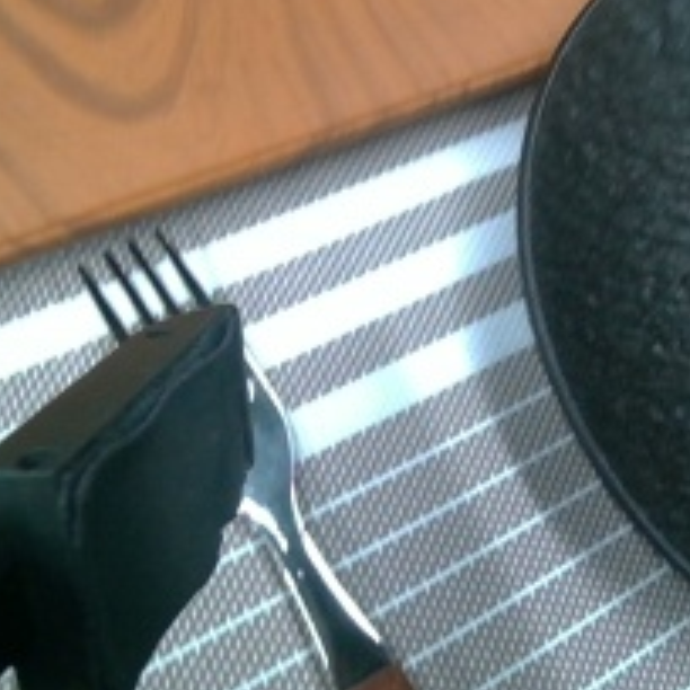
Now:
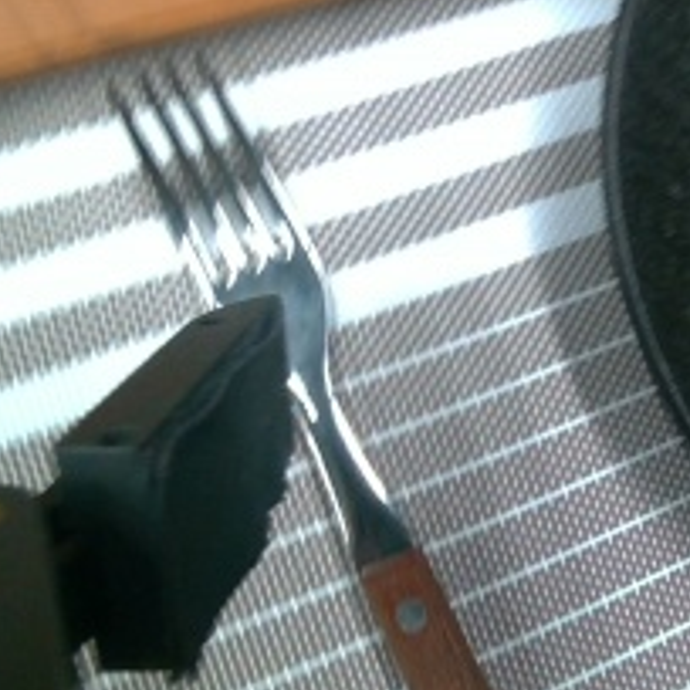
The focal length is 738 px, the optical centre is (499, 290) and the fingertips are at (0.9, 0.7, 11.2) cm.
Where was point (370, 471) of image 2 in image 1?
[343, 594]
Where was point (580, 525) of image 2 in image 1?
[548, 622]
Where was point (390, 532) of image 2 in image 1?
[368, 652]
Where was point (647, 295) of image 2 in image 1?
[578, 395]
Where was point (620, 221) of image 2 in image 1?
[545, 331]
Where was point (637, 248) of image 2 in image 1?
[564, 354]
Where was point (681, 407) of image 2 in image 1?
[622, 492]
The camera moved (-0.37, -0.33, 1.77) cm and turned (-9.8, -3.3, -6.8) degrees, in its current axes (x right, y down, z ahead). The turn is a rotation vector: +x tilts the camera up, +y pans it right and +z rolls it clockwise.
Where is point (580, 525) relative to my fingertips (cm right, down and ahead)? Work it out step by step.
Same point in image 1: (548, 622)
Lens distortion: small
Without the rotation = (548, 622) rotated by (9.8, 3.3, 6.8) degrees = (556, 487)
Shift in y = 487 - 525 = -38 px
Pixels from centre = 487 - 290 = 197 px
Depth = (focal length * move down - pixels from centre * move ahead) / shift = (738 * (-0.33) - 197 * 1.77) / (-38) = (-243.54 - 348.69) / (-38) = -592.23 / (-38) = 15.6 cm
Right of the camera = (x - centre x) * depth / focal length = (580 - 499) * 15.6 / 738 = 1.7 cm
Down from the camera = (y - centre y) * depth / focal length = (525 - 290) * 15.6 / 738 = 5.0 cm
From the fingertips = (right, down, depth) - fingertips = (1.7, 5.0, 15.6) - (0.9, 0.7, 11.2) = (0.8, 4.3, 4.4) cm
Is that point where the fingertips would close? no
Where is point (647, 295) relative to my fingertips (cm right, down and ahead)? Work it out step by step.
Same point in image 1: (578, 395)
Lens distortion: small
Without the rotation = (578, 395) rotated by (9.8, 3.3, 6.8) degrees = (615, 280)
Shift in x = 615 - 647 = -32 px
Pixels from centre = 615 - 499 = 116 px
Depth = (focal length * move right - pixels from centre * move ahead) / shift = (738 * (-0.37) - 116 * 1.77) / (-32) = (-273.06 - 205.32) / (-32) = -478.38 / (-32) = 14.9 cm
Right of the camera = (x - centre x) * depth / focal length = (647 - 499) * 14.9 / 738 = 3.0 cm
Down from the camera = (y - centre y) * depth / focal length = (295 - 290) * 14.9 / 738 = 0.1 cm
From the fingertips = (right, down, depth) - fingertips = (3.0, 0.1, 14.9) - (0.9, 0.7, 11.2) = (2.1, -0.6, 3.7) cm
Is that point where the fingertips would close? no
